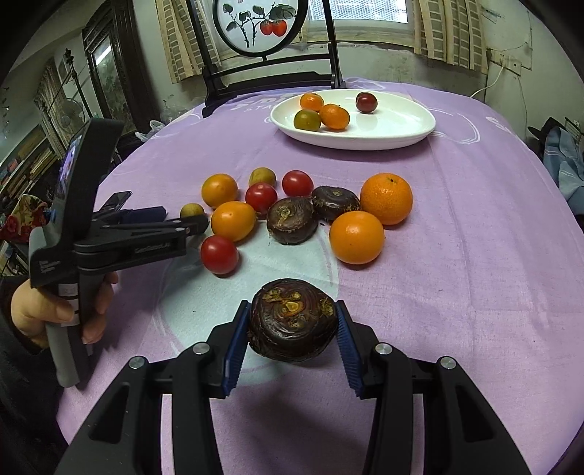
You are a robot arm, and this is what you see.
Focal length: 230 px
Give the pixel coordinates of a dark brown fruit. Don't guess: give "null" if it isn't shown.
(292, 320)
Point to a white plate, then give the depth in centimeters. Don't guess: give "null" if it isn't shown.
(419, 135), 21.0 cm
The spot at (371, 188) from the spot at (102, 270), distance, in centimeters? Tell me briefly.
Roughly 20.1 cm.
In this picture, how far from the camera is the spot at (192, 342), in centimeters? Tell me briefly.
Around 14.1 cm.
